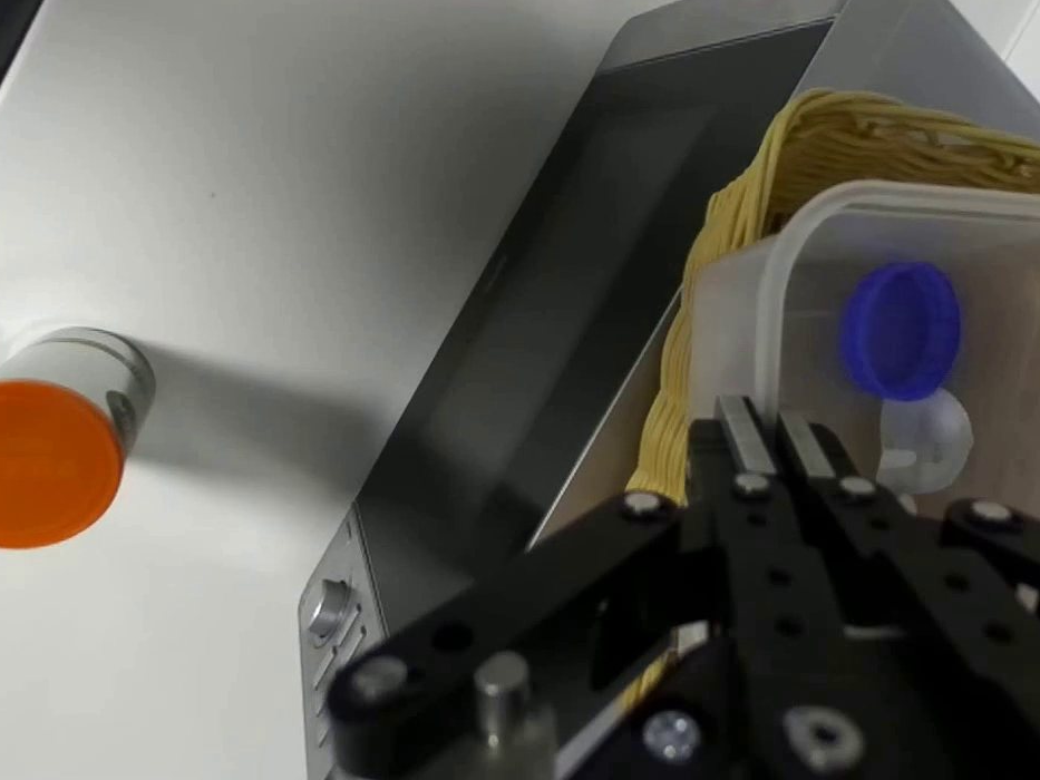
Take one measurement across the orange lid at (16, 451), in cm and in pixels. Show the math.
Physical span ≈ 7.5 cm
Opposite edges: (16, 381), (16, 547)
Apparent span = 547 - 381 = 166 px
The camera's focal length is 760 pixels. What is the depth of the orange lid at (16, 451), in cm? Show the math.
Distance from the camera = focal length · physical span / apparent span = 760 · 7.5 / 166 = 34.3 cm
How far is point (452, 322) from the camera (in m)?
0.513
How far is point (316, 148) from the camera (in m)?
0.459
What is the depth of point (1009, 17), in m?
0.598
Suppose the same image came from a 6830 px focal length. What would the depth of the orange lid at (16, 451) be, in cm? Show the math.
Distance from the camera = focal length · physical span / apparent span = 6830 · 7.5 / 166 = 308.6 cm
